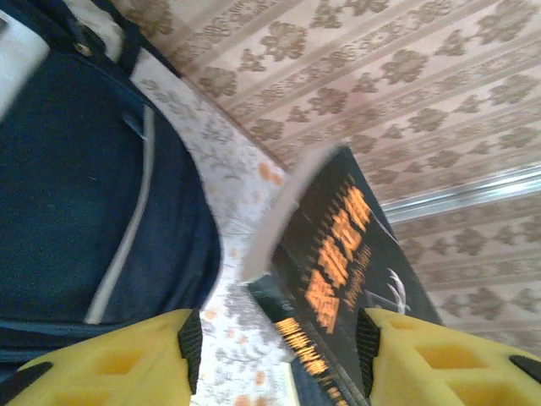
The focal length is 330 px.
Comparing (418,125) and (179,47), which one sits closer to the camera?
(179,47)

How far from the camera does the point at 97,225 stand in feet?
0.89

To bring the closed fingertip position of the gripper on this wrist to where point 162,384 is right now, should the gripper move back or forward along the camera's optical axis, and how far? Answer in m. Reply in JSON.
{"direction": "back", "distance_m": 0.028}

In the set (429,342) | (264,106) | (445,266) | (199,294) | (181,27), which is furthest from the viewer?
(445,266)

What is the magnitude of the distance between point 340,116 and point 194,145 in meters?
0.28

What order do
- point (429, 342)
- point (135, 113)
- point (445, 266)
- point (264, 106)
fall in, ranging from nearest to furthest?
1. point (429, 342)
2. point (135, 113)
3. point (264, 106)
4. point (445, 266)

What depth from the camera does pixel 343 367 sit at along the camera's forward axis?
170 mm

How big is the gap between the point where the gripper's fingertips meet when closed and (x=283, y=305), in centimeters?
5.7

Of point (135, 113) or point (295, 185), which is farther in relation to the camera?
point (135, 113)

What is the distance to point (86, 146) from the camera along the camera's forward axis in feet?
0.94

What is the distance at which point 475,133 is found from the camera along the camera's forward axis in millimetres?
640

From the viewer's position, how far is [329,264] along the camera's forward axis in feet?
0.62

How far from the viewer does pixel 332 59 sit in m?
0.52

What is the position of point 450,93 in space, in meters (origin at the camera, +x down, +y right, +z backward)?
(-0.189, 0.303, -0.560)

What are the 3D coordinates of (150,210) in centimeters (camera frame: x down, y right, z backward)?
(0.6, -12.0, -31.9)

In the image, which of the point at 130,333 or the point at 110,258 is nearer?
the point at 130,333

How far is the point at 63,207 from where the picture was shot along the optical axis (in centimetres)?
25.4

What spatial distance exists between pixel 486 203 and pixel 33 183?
87.1cm

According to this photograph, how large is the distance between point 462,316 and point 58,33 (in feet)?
2.75

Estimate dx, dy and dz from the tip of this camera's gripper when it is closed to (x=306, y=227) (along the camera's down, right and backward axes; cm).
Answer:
(-2.1, 1.6, -8.9)

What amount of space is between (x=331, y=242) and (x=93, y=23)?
1.367 feet

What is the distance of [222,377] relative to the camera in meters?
0.44

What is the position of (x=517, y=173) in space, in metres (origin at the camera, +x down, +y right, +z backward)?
(-0.067, 0.550, -0.734)

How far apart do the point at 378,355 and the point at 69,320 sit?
246mm

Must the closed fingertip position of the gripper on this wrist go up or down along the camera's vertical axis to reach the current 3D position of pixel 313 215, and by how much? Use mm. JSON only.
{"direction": "up", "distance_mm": 28}

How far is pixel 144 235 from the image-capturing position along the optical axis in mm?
308

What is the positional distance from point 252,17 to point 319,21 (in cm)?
9.6
